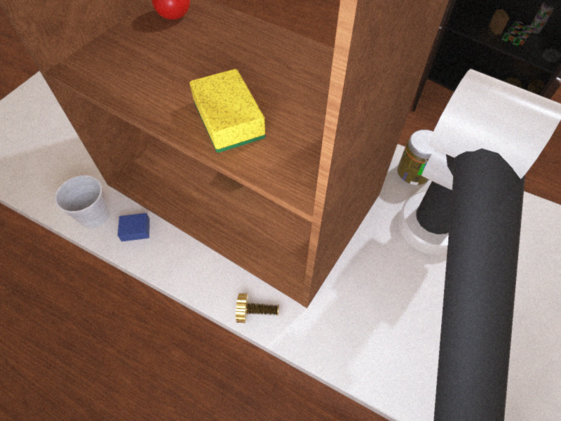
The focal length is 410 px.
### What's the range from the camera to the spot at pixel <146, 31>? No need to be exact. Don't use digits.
Sixty-six centimetres.

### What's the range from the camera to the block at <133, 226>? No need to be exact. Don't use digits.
Seventy-seven centimetres.

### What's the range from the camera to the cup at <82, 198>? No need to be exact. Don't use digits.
Eighty centimetres.

